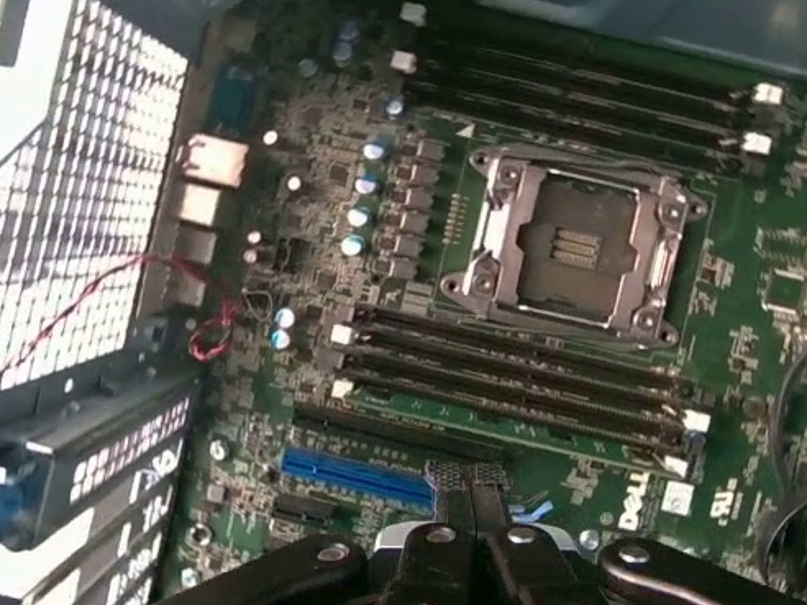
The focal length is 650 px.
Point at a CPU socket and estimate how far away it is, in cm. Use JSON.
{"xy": [578, 238], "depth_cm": 27.6}
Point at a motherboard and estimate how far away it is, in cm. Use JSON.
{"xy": [545, 251], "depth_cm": 27.5}
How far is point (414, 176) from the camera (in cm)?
27.3
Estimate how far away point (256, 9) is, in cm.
27.1
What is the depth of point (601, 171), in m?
0.276
